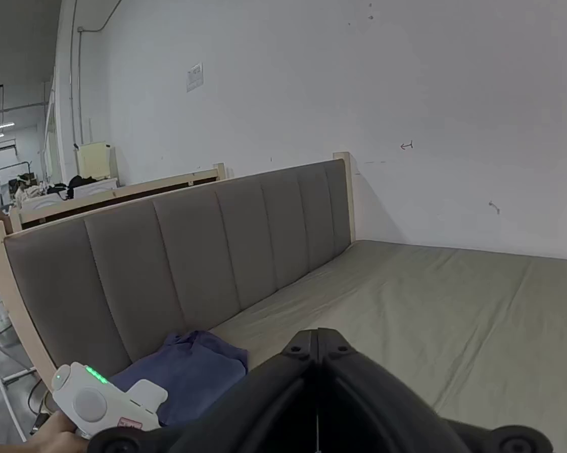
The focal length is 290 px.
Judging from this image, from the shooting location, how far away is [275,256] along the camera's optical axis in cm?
85.2

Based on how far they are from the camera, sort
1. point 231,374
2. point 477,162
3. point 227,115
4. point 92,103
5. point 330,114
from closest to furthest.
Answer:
point 231,374 → point 477,162 → point 330,114 → point 227,115 → point 92,103

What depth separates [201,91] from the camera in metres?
1.719

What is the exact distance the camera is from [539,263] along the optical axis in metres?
0.678

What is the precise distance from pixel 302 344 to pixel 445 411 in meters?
0.428

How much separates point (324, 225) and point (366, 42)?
75.4 centimetres

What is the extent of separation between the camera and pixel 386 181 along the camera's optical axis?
108.1 centimetres

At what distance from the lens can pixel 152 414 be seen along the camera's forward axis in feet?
0.962

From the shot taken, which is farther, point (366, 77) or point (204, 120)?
point (204, 120)

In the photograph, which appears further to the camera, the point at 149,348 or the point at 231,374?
the point at 149,348

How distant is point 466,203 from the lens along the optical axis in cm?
88.4

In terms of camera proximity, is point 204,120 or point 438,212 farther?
point 204,120

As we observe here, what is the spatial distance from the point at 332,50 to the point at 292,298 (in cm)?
100.3

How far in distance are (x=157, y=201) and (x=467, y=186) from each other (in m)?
0.965

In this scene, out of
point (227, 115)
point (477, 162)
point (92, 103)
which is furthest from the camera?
point (92, 103)

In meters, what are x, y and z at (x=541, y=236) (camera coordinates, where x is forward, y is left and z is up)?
(0.713, -0.877, -0.046)

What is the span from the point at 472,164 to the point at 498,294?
471 millimetres

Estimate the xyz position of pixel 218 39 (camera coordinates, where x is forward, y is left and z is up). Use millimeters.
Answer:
(1498, 431, 1140)

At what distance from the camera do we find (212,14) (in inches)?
58.06

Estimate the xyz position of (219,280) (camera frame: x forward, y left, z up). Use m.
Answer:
(0.712, 0.163, -0.135)

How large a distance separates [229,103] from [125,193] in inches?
30.42

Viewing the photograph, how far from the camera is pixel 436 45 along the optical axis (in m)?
0.779

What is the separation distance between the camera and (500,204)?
79.9 centimetres
